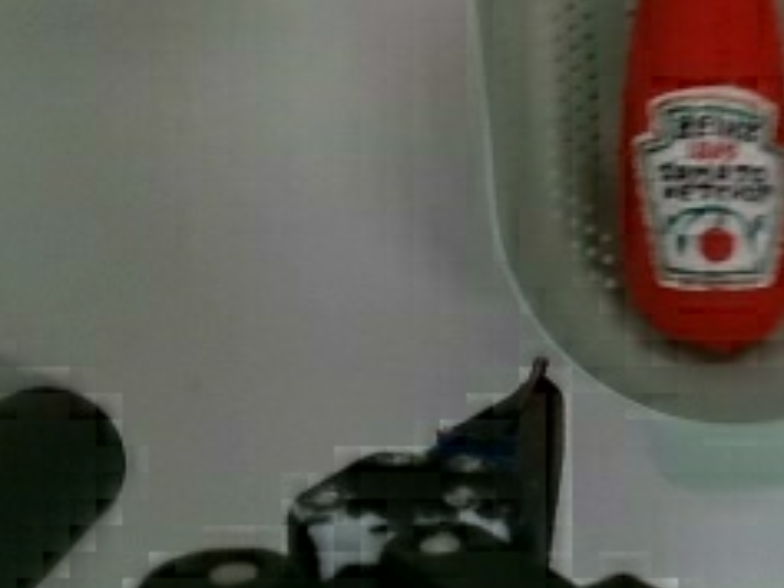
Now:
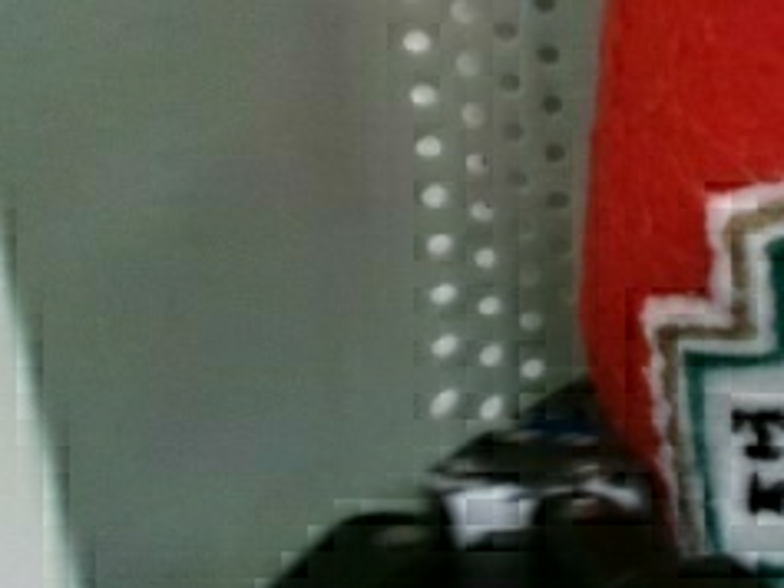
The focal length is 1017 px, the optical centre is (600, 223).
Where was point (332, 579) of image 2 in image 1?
on the gripper
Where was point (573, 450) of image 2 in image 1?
on the gripper
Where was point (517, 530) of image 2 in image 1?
on the gripper
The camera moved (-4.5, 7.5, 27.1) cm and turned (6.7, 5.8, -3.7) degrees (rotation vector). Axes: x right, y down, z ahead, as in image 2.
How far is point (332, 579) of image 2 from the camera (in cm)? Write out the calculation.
Match in image 1: it moves with the camera, so can't triangulate
Estimated depth: about 9.6 cm
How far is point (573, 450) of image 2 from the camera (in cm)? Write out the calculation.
Match in image 1: it moves with the camera, so can't triangulate
Estimated depth: about 12.3 cm
